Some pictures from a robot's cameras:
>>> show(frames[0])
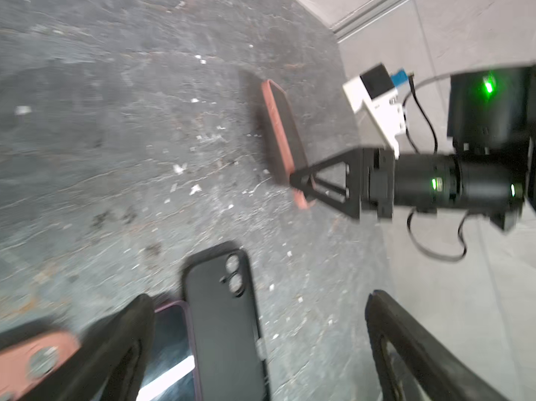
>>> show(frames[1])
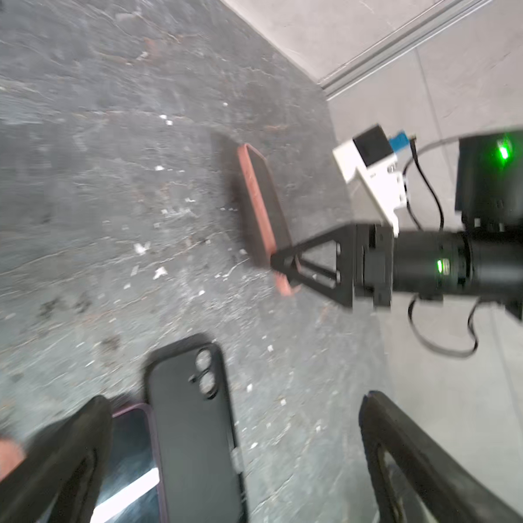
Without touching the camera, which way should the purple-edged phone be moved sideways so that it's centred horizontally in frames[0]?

right

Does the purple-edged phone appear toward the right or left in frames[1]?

left

